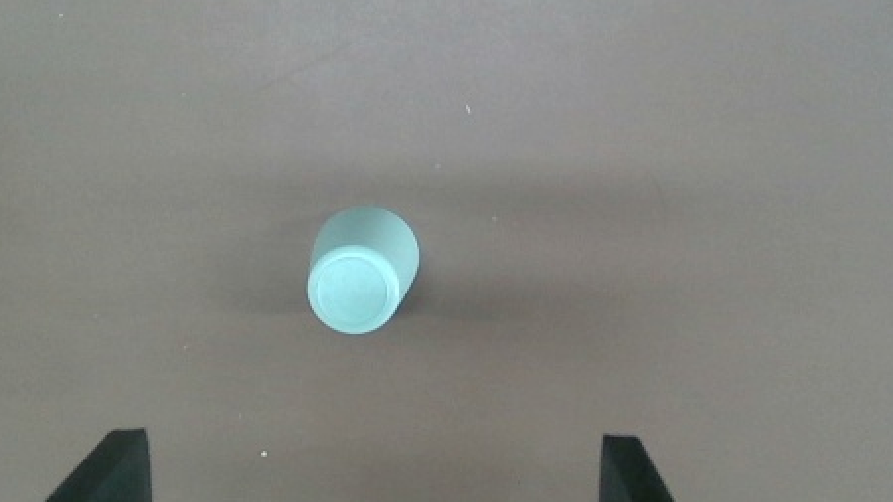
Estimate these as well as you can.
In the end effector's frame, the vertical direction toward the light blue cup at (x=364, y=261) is down.
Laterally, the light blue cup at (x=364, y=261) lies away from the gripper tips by 2.8 cm to the left.
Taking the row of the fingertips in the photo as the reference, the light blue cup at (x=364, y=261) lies above it.
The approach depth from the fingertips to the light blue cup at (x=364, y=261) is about 30.0 cm.
